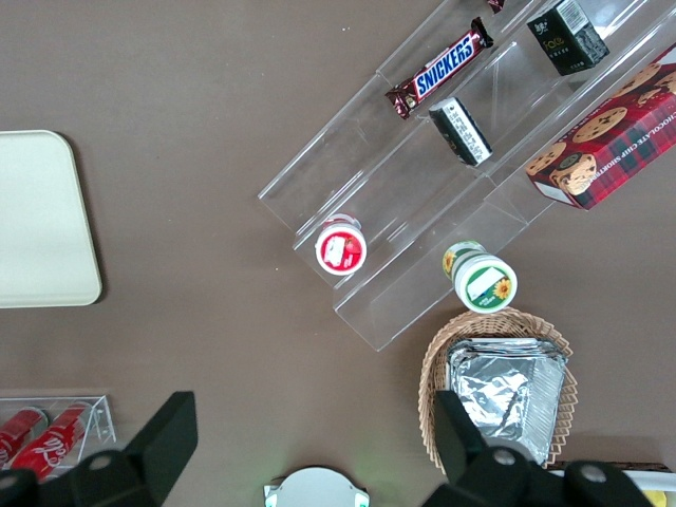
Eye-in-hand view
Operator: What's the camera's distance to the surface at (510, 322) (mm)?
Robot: Roughly 618mm
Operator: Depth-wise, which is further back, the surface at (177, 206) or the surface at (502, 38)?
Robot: The surface at (177, 206)
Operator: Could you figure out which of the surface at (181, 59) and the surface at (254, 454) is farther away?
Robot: The surface at (254, 454)
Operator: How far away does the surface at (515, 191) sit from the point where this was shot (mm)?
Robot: Roughly 479mm
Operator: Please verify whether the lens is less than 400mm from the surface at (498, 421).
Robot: No
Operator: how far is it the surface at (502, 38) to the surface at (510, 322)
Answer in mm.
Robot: Roughly 381mm
